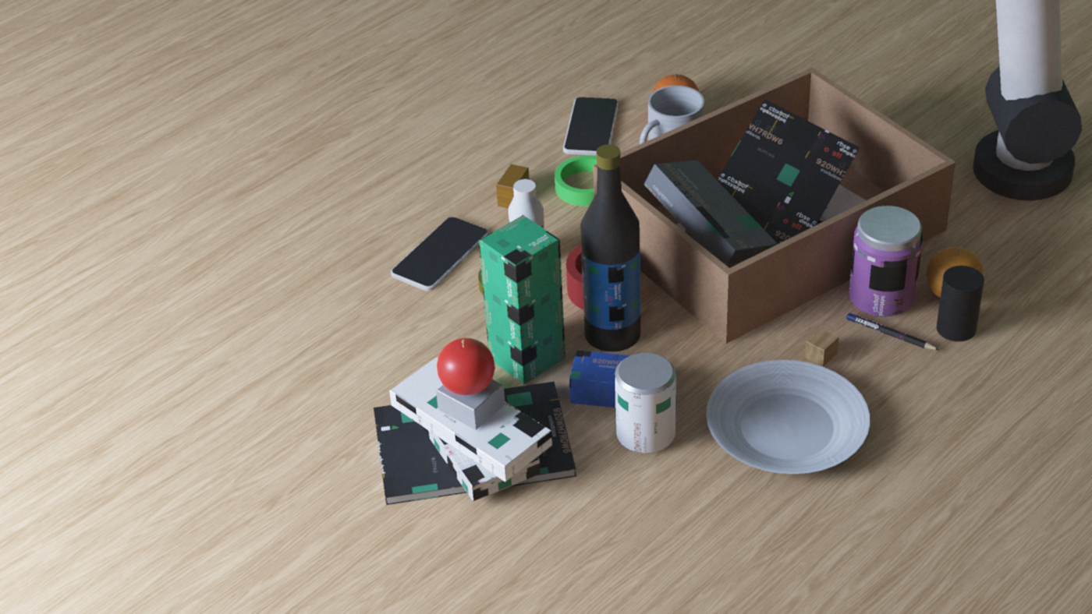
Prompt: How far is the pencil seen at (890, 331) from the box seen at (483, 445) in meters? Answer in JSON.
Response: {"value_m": 0.59}

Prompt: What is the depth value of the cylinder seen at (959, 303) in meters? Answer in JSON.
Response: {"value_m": 2.29}

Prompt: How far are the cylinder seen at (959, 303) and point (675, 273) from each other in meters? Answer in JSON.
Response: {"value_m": 0.38}

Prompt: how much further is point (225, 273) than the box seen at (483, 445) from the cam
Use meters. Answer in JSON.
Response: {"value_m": 0.37}

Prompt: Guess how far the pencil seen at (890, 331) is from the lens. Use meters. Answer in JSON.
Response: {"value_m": 2.35}

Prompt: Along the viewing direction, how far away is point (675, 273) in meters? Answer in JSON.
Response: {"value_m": 2.39}

